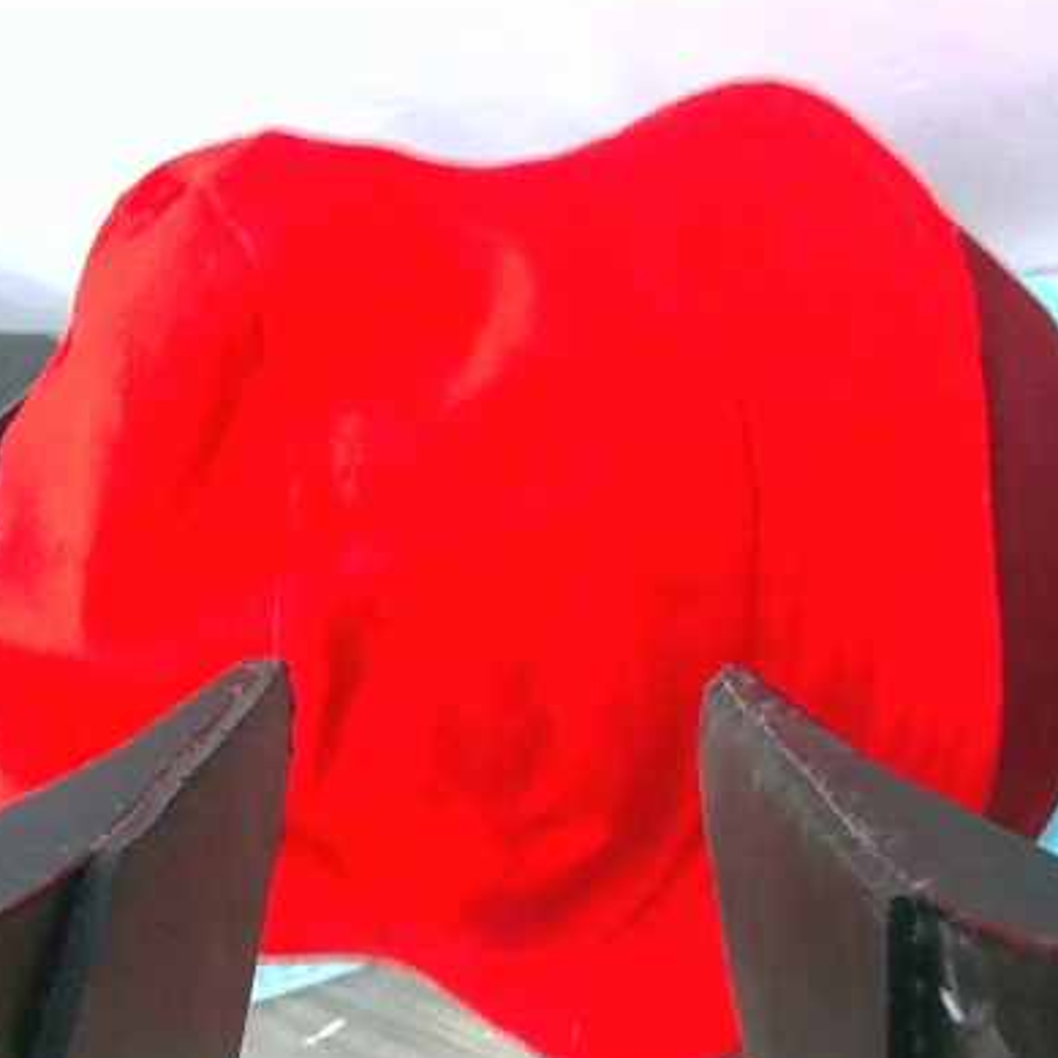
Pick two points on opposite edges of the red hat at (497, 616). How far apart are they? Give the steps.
True size ≈ 16.6 cm
Edge pixels: (360, 952), (712, 94)
Size in pixels = √((712 - 360)² + (952 - 94)²) = 927 px
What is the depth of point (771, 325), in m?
0.195
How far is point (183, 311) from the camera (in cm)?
18.2
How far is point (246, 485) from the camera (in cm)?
18.2
